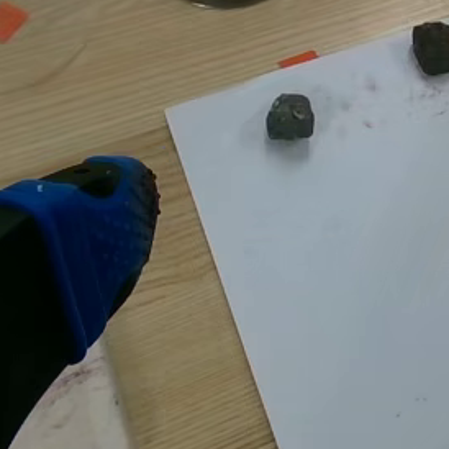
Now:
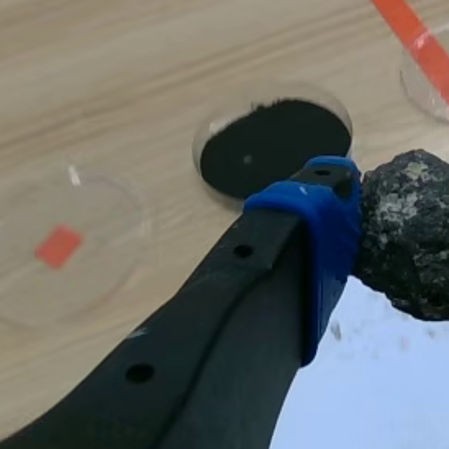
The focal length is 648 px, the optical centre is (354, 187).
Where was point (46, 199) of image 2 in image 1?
out of view
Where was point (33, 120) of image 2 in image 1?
out of view
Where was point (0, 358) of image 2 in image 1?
out of view
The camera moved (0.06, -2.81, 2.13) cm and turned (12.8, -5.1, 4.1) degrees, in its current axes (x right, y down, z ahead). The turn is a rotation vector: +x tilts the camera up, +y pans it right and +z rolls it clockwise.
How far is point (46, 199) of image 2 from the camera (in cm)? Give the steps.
Match in image 1: out of view, so can't triangulate
Depth ≈ 35.5 cm
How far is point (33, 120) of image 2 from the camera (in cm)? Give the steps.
Match in image 1: out of view, so can't triangulate
Depth ≈ 39.5 cm
